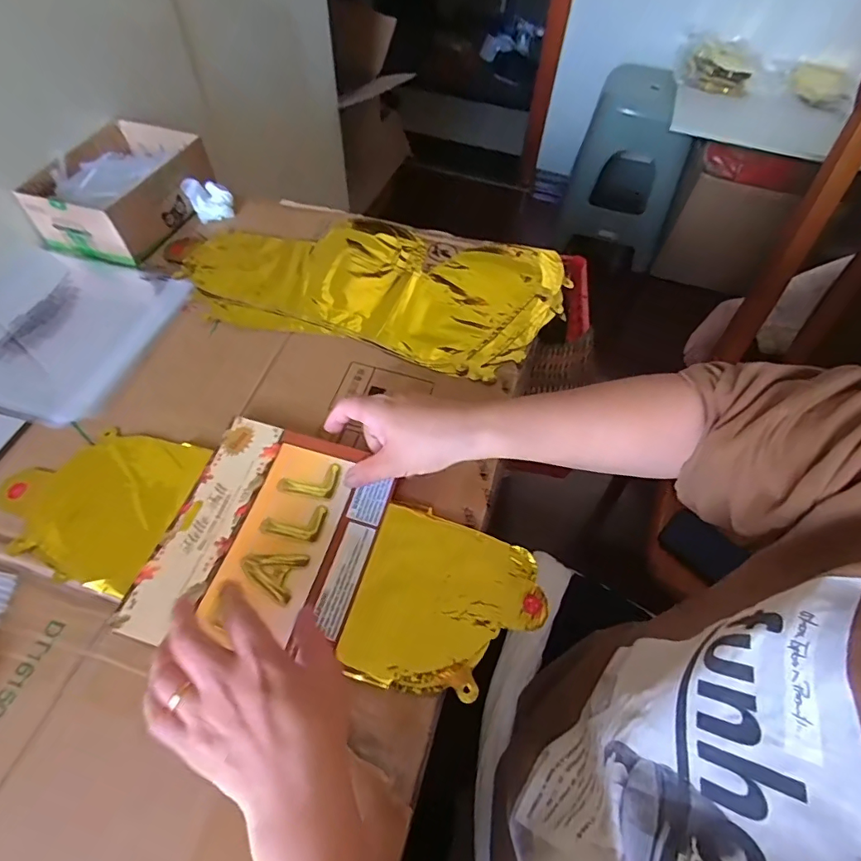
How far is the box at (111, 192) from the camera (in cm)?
60.5
